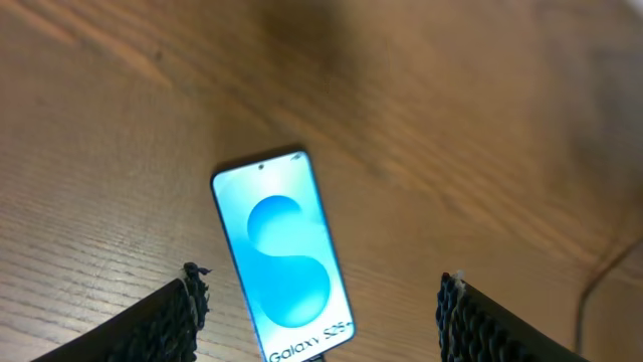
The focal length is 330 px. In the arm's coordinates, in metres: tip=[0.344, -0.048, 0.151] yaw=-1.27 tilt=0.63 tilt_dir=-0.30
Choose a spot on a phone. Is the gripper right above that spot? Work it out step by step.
Phone: at (264, 190)
Where the gripper would land: (242, 238)
Gap right in the image ≈ 0.015 m
Gap up in the image ≈ 0.034 m
Image right, in the arm's axes = (cos(yaw), sin(yaw)) = (cos(-1.27), sin(-1.27)) = (0.296, -0.955)
Image up, in the arm's axes = (-sin(yaw), cos(yaw)) = (0.955, 0.296)
Move = gap right · image right + gap up · image up = 0.015 · (0.296, -0.955) + 0.034 · (0.955, 0.296) = (0.037, -0.004) m
New position = tip + move = (0.344, -0.048) + (0.037, -0.004) = (0.381, -0.052) m
Distance to move = √(0.037² + (-0.004)²) = 0.037 m
Lined up (within 0.02 m)? 0.037 ≥ 0.02, so no
